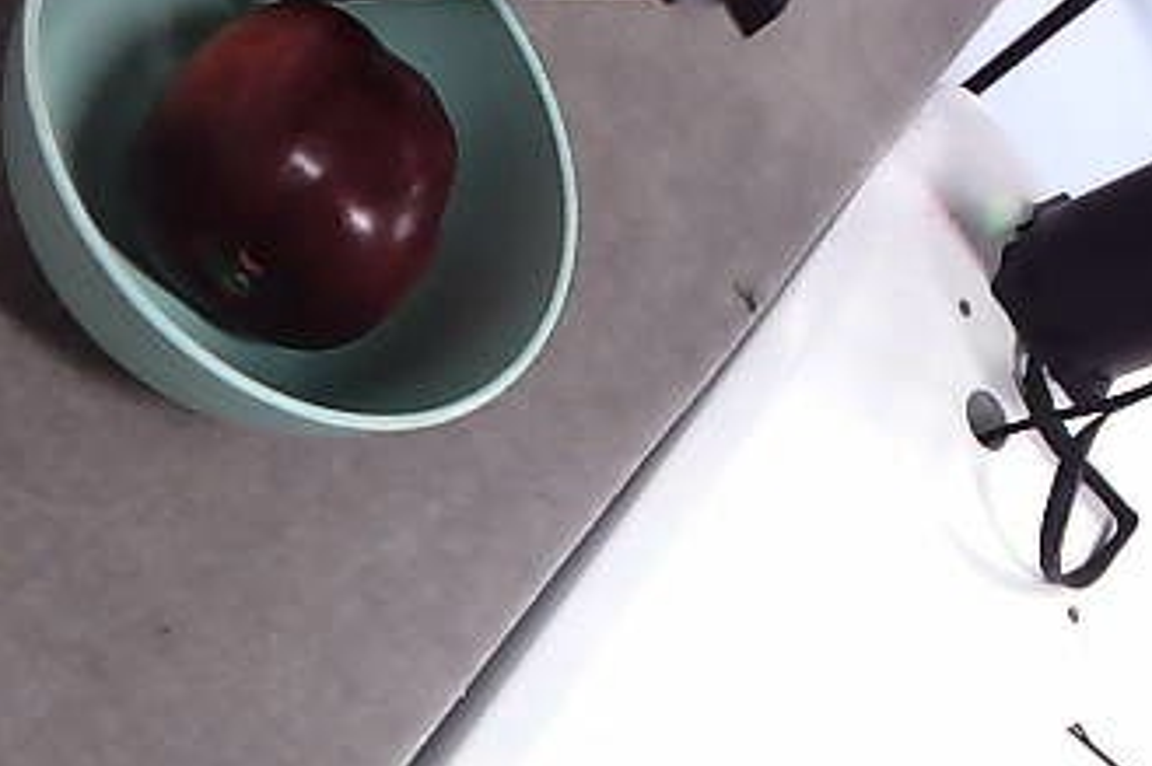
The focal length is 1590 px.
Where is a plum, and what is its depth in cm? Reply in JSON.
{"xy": [302, 166], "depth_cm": 30.5}
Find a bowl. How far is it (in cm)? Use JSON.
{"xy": [71, 218], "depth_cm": 26.9}
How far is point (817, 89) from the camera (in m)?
0.494
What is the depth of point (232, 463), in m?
0.341
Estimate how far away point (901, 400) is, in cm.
48.7
